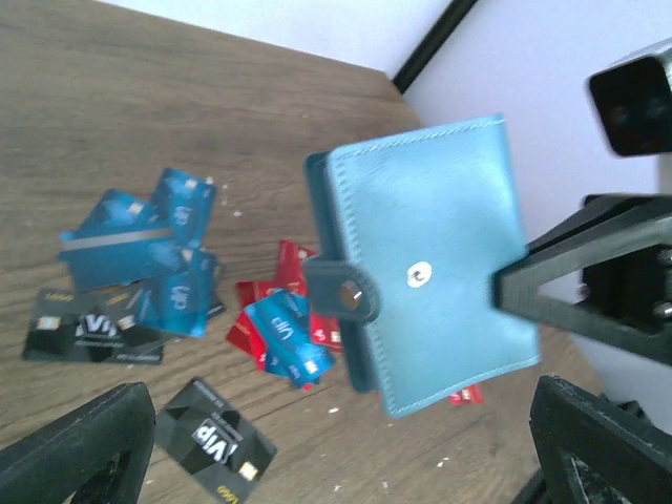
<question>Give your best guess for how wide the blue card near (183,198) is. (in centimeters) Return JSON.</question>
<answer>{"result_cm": 5}</answer>
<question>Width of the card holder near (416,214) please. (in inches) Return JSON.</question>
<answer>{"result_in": 3}</answer>
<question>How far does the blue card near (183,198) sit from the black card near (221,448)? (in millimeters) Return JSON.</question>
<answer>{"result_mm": 228}</answer>
